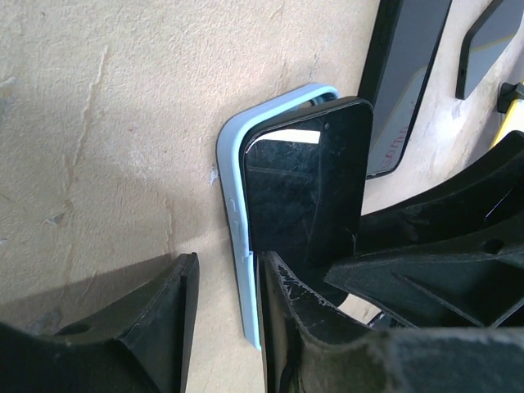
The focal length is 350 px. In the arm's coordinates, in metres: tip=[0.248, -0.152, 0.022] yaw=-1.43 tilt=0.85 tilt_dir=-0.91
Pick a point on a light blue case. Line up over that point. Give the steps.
Light blue case: at (318, 93)
Where the gripper would land: (202, 242)
Offset right in the image ≈ 0.064 m
Offset up in the image ≈ 0.060 m
Image right, in the arm's axes = (cos(yaw), sin(yaw)) = (cos(-1.43), sin(-1.43)) = (0.140, -0.990)
Image up, in the arm's axes = (-sin(yaw), cos(yaw)) = (0.990, 0.140)
Move = offset right * image right + offset up * image up = 0.064 * (0.140, -0.990) + 0.060 * (0.990, 0.140) = (0.068, -0.055) m
Target = tip + move = (0.248, -0.152) + (0.068, -0.055) = (0.316, -0.207) m
Distance to move = sqrt(0.068^2 + (-0.055)^2) = 0.087 m
Lined up before the move (within 0.02 m)? 0.087 >= 0.02, so no
